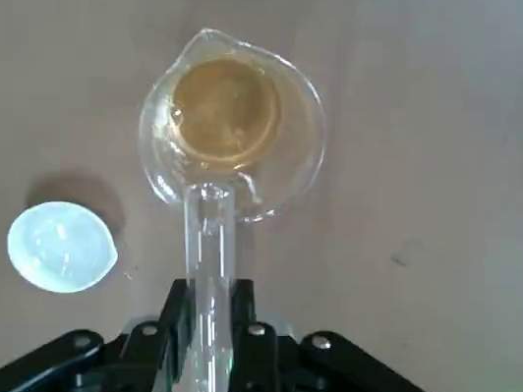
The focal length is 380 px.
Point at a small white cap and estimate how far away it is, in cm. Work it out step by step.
Location: (61, 246)
Edge pixels: (13, 266), (107, 228)
Span in pixels = sqrt((107 - 13)^2 + (266 - 228)^2) = 101 px
Real span: about 6.7 cm
Depth = focal length * real span / span in pixels = 380 * 6.7 / 101 = 25.2 cm
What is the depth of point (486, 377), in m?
0.369
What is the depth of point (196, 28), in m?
0.232
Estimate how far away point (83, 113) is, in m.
0.243
